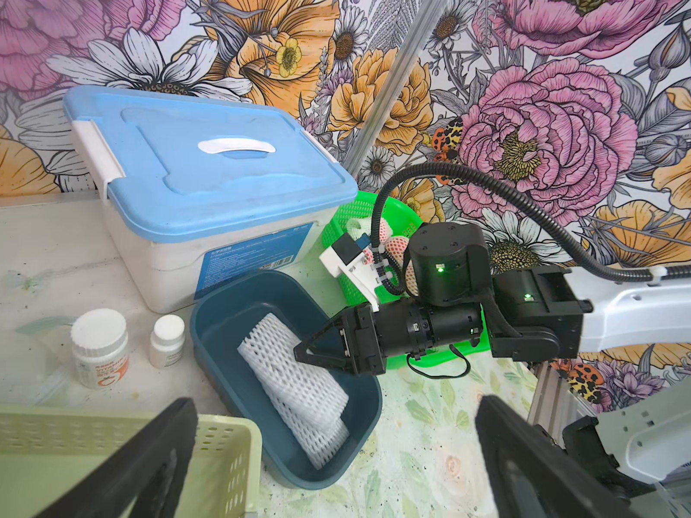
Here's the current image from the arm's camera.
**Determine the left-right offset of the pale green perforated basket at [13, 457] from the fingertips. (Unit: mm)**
left by 282

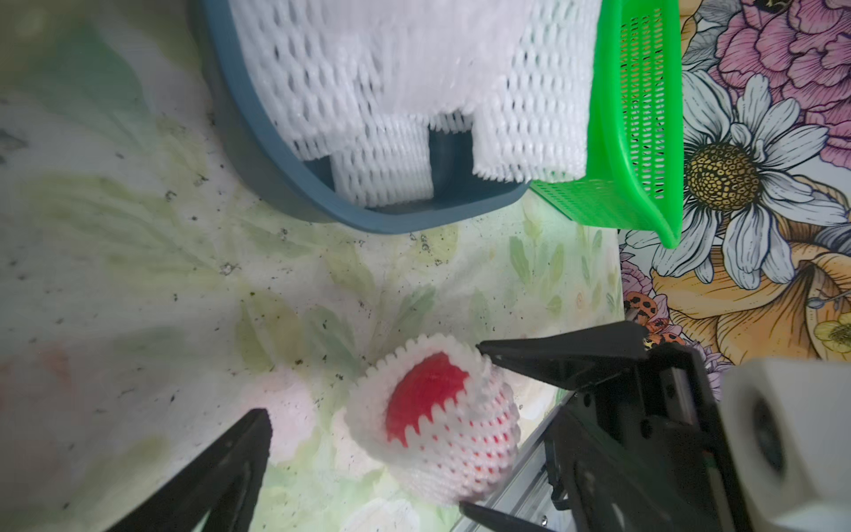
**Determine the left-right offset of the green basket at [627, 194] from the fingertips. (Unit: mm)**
right by 142

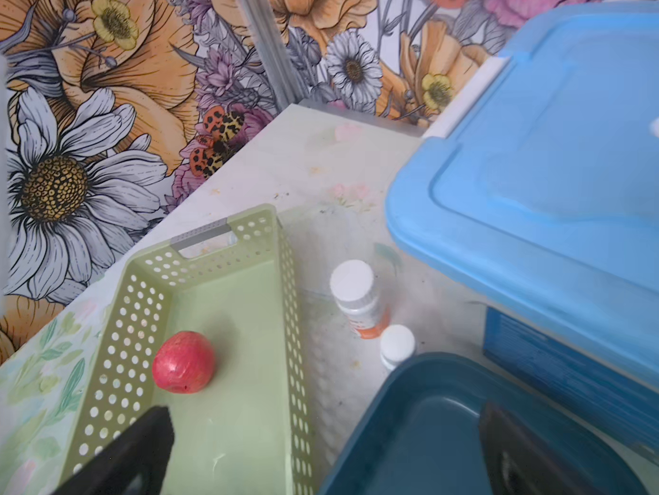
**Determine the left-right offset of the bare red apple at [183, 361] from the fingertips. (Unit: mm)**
left by 150

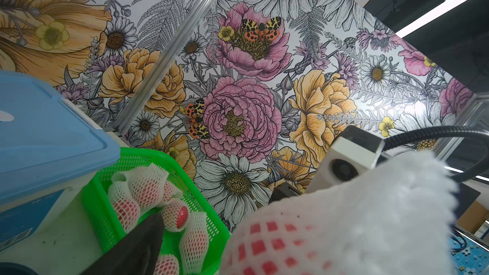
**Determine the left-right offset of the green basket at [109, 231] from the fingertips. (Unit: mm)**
left by 267

